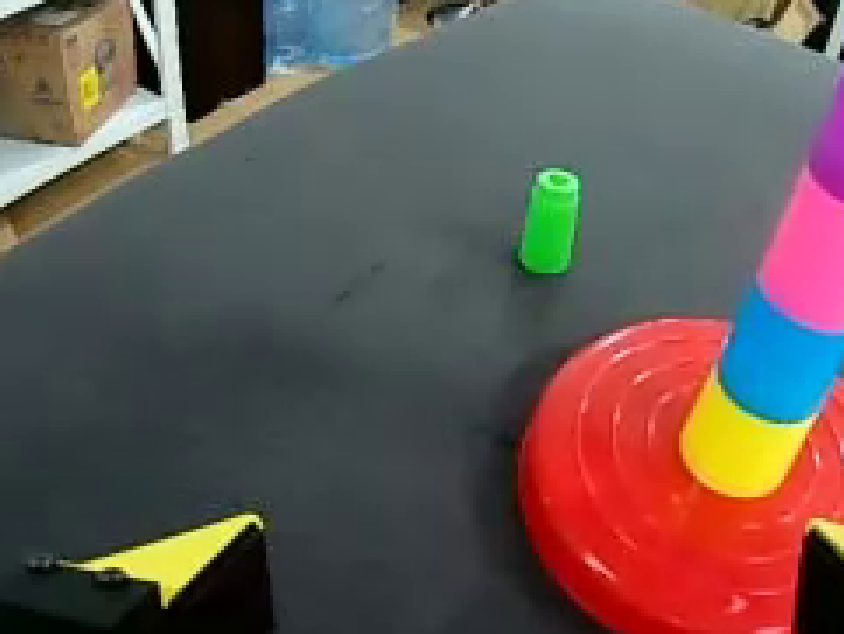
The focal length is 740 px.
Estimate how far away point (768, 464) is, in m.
0.262
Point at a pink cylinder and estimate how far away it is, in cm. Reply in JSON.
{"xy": [828, 260], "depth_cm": 21.4}
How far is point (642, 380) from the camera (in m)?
0.320
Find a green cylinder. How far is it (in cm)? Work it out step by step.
Location: (555, 194)
Edge pixels: (543, 271), (559, 170)
Apparent size = √((559 − 543)² + (271 − 170)²) = 102 px
Actual size ≈ 5.5 cm
Depth = focal length × actual size / apparent size = 740 × 5.5 / 102 = 39.9 cm
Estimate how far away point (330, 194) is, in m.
0.442
